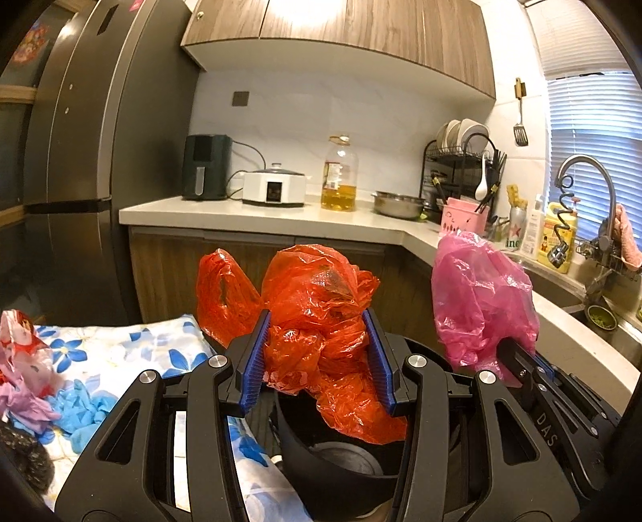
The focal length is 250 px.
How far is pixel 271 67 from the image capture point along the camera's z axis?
1.003m

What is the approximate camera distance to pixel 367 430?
0.081 m

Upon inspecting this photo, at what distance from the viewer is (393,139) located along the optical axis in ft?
3.931

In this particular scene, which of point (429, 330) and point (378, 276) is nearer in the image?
point (429, 330)

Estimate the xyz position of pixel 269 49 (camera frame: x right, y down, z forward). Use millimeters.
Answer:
(-219, -925, 787)

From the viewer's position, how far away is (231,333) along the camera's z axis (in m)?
0.123

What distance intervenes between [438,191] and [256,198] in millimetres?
684

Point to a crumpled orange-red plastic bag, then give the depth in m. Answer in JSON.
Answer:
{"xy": [321, 313], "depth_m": 0.107}

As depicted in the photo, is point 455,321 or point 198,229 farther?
point 198,229

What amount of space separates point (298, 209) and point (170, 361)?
756 millimetres

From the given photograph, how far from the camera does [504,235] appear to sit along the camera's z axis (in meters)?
0.852

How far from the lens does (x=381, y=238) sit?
74.7cm

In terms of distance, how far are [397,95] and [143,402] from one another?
4.964 ft

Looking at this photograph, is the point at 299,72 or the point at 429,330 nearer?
the point at 429,330

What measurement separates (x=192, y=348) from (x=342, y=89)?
1332mm

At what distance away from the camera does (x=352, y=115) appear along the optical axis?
1.145 meters

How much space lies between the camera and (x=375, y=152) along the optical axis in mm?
1213

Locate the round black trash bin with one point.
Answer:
(321, 462)

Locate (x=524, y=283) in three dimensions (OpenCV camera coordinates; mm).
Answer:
(143, 19, 124)
